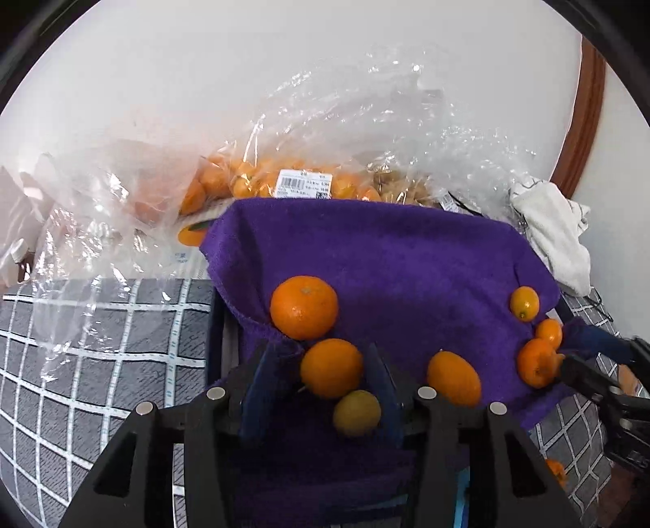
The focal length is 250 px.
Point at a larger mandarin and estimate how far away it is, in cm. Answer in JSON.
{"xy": [304, 307], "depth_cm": 13.6}
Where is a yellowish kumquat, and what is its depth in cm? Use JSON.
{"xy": [357, 412], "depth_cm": 10.6}
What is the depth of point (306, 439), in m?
0.110
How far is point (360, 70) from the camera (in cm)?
22.0
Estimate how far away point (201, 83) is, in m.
0.215
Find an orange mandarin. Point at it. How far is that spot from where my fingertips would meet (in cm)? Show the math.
Where the fingertips would meet: pixel (320, 347), depth ≈ 13.1 cm
Orange mandarin: pixel (330, 368), depth ≈ 11.4 cm
Ahead = object depth − fingertip depth = 11.4 − 13.1 = -1.7 cm
Right of the fingertips ≈ 0.5 cm
Down from the fingertips ≈ 0.6 cm
Total distance = √(ahead² + right² + down²) = √((-1.7)² + 0.5² + 0.6²) = 1.9 cm
